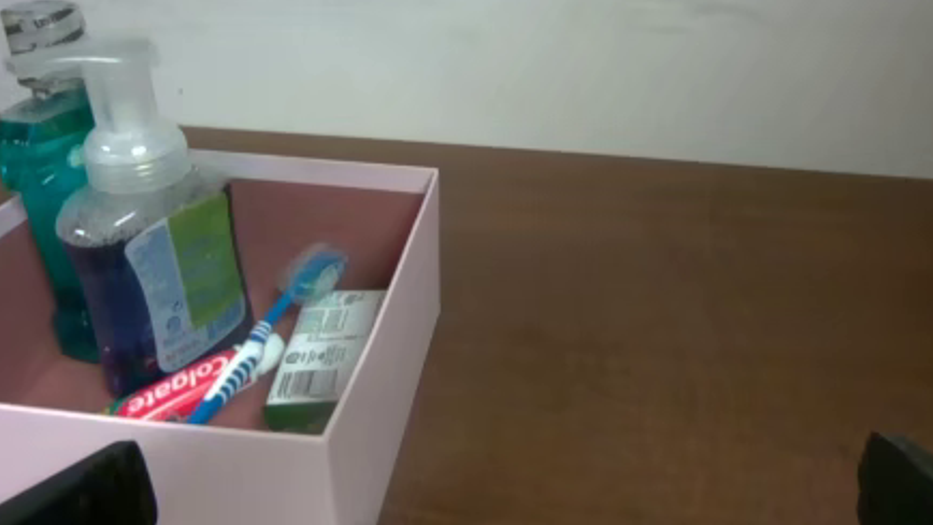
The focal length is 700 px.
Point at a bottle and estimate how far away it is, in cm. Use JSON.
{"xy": [145, 224], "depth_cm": 30.2}
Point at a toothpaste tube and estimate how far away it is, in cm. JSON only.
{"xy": [164, 401], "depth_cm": 31.9}
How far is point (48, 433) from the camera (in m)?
0.216
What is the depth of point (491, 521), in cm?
29.0
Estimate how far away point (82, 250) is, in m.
0.296
